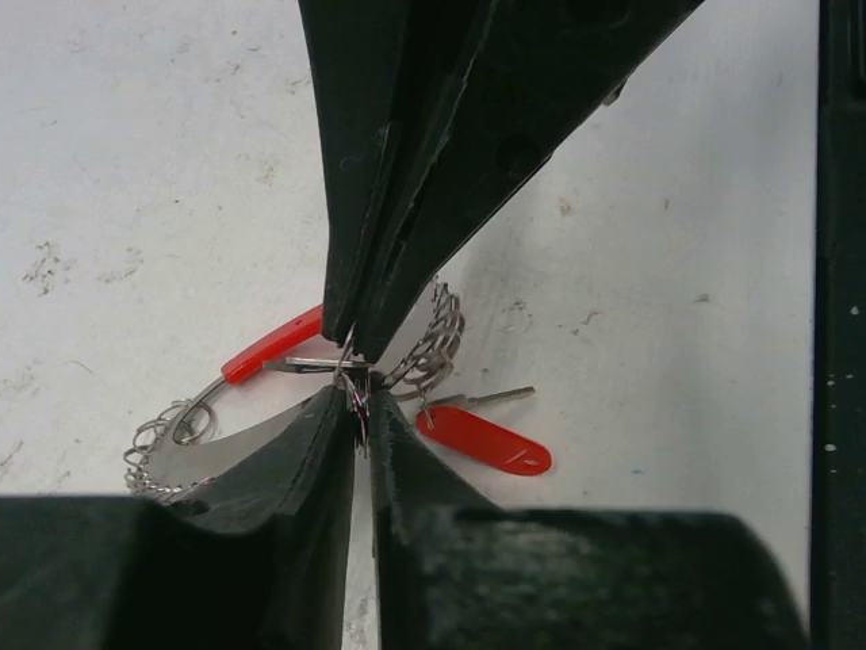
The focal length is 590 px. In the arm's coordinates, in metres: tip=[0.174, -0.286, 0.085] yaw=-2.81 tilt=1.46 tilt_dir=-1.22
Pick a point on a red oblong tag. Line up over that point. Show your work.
Red oblong tag: pixel (463, 432)
Spot straight below the gripper: (401, 491)
Gap right in the picture ≈ 0.024 m
Gap up in the picture ≈ 0.017 m
Picture right, in the arm's axes = (cos(yaw), sin(yaw)) = (cos(-2.81), sin(-2.81)) = (-0.946, -0.326)
Picture up, in the arm's axes = (-sin(yaw), cos(yaw)) = (0.326, -0.946)
Move = gap right · picture right + gap up · picture up = 0.024 · (-0.946, -0.326) + 0.017 · (0.326, -0.946) = (-0.017, -0.024) m
Goal = tip + move = (0.174, -0.286) + (-0.017, -0.024) = (0.157, -0.310) m
Length of the move = √((-0.017)² + (-0.024)²) = 0.029 m
Already lined up (within 0.02 m)? 0.029 ≥ 0.02, so no
